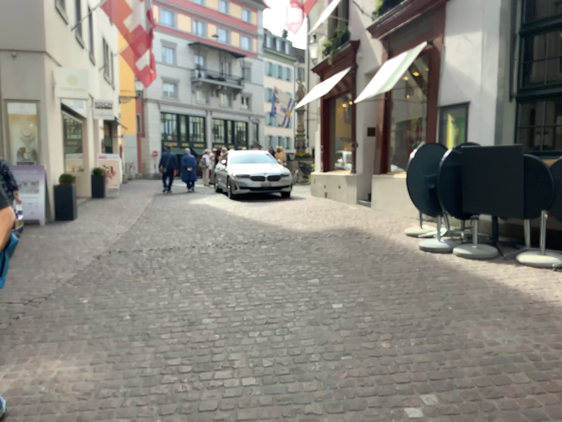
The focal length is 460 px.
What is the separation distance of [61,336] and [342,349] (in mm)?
2037

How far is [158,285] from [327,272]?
1.70 m

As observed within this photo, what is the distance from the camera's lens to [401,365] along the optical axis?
2693 millimetres

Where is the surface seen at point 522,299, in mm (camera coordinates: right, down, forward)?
(1936, 689, 3654)

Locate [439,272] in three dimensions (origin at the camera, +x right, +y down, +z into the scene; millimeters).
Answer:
(1586, 597, 4527)

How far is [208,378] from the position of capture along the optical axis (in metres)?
2.68

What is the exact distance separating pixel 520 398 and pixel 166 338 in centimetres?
220

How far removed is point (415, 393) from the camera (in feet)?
7.84

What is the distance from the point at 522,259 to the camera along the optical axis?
4.84m

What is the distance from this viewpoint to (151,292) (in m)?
4.38

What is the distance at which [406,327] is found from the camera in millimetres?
3225

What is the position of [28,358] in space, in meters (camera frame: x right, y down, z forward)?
(-1.62, 0.96, 3.04)

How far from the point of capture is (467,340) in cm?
296

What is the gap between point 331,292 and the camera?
4102mm

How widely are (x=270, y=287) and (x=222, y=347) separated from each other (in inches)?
51.8

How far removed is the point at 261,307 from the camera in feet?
12.5
